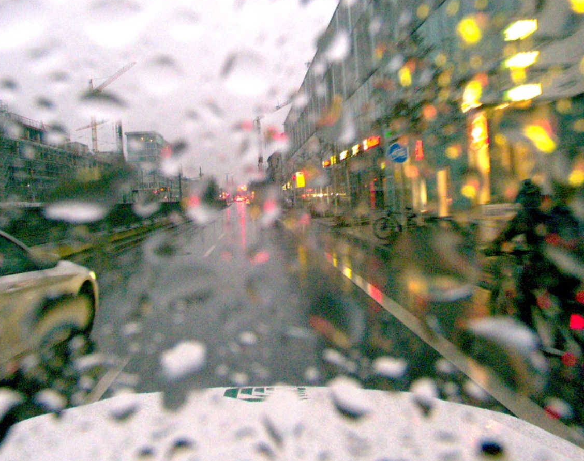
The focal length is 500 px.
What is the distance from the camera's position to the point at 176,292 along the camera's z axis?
27.9ft

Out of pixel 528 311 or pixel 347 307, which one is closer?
pixel 528 311

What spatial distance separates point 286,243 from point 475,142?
1342 inches

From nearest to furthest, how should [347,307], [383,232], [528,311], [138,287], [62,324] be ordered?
[528,311], [62,324], [347,307], [138,287], [383,232]

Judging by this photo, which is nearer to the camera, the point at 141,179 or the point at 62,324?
the point at 62,324

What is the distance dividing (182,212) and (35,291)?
31.5m

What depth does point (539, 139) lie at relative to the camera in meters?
14.6

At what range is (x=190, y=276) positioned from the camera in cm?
1029

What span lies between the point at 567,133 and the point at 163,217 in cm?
2042

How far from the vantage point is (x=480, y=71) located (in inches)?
362

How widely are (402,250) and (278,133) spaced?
29.4 metres

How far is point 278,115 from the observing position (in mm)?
41677

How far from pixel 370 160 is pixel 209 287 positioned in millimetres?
7043

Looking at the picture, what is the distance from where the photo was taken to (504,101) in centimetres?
927

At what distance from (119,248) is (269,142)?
90.0 ft

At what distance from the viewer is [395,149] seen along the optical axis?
14022 mm

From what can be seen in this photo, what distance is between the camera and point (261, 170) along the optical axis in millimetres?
42344

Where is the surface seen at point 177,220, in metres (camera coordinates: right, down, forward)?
(-7.45, -0.68, 31.42)

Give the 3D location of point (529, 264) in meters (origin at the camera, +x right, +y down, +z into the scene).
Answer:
(1.77, 0.24, 3.96)

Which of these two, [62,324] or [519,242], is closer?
[519,242]

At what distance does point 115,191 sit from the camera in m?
43.2

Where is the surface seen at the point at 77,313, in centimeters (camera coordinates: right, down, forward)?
(-234, 88, 535)

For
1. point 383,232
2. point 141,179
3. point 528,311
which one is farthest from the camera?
point 141,179
